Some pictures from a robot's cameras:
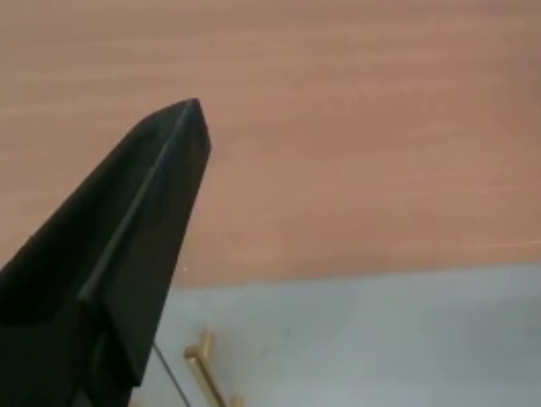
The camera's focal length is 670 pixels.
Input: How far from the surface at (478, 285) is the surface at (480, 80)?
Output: It's about 16.2 cm.
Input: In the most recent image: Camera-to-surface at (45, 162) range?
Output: Looks like 48.4 cm.
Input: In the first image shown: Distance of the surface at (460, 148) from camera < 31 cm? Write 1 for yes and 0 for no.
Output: 0
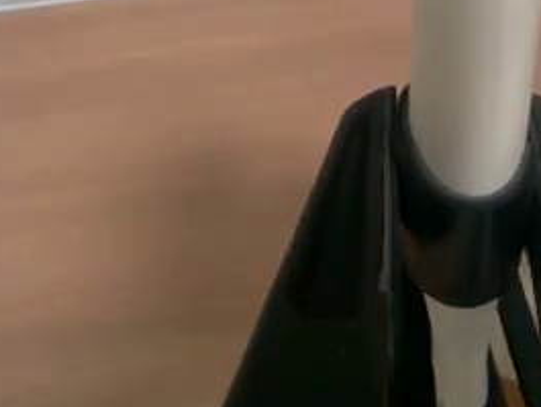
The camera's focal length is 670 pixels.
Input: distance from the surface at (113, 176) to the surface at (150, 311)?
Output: 11.6 cm or so.
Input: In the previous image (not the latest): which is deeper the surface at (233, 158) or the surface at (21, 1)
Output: I think the surface at (21, 1).
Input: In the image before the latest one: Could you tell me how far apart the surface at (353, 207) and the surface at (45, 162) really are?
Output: That's roughly 21.6 cm.
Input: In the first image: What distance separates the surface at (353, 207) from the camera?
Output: It's roughly 40.8 cm from the lens.
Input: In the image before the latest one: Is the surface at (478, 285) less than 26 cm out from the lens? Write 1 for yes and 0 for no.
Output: 0
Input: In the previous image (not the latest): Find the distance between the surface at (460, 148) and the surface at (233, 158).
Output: My estimate is 15.1 cm.
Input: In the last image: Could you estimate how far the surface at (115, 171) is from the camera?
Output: Around 50.8 cm.
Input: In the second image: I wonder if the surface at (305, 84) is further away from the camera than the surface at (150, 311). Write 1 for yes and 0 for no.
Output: 1
